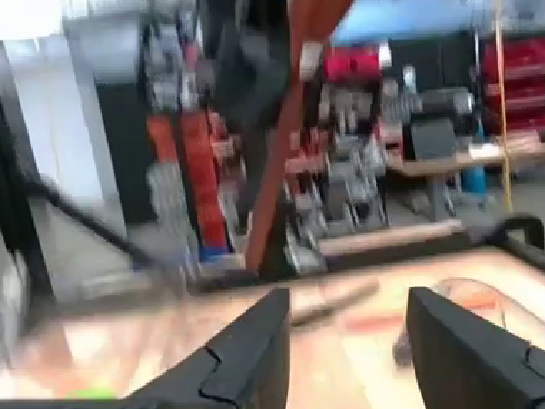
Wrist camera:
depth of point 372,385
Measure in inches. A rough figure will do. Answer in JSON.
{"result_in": 17}

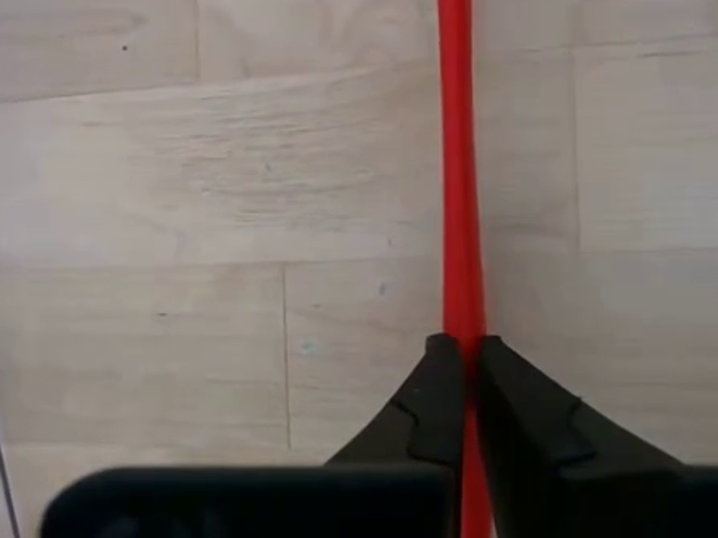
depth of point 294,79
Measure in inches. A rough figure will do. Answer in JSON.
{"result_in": 3}

